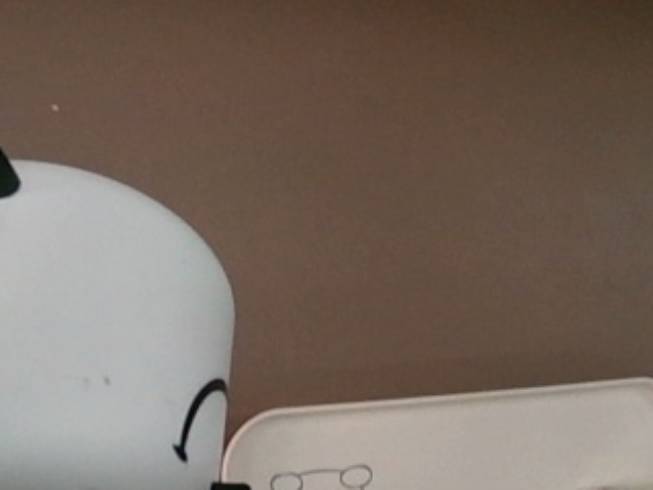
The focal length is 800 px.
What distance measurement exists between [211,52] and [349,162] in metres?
0.105

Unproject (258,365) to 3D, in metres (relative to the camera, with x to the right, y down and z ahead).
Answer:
(-0.038, 0.067, 0.439)

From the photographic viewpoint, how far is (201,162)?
44.6 centimetres

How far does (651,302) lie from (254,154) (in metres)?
0.285

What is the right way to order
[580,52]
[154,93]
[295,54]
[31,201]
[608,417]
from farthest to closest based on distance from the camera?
[580,52] > [608,417] > [295,54] > [154,93] > [31,201]

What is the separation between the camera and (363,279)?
1.546 feet

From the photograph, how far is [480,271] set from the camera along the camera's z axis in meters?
0.502

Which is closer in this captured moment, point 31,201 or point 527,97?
point 31,201

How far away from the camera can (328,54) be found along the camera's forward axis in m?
0.488

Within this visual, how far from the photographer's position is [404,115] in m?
0.500

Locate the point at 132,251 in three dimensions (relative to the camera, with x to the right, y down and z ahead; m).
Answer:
(-0.037, 0.001, 0.150)

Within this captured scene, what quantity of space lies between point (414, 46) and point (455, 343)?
0.618ft

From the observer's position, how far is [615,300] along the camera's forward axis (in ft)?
1.760

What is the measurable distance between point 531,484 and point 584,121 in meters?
0.241

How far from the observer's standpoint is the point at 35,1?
0.426 meters

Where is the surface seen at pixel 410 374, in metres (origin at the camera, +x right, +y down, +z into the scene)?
(0.048, 0.075, 0.472)

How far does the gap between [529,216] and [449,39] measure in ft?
0.409

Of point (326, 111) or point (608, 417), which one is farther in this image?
point (608, 417)

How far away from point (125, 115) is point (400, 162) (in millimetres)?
169

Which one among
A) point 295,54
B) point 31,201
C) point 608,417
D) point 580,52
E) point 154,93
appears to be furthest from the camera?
point 580,52

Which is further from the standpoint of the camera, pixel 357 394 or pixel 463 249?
pixel 463 249

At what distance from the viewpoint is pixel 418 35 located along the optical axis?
0.514 meters

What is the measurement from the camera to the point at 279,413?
0.429 metres
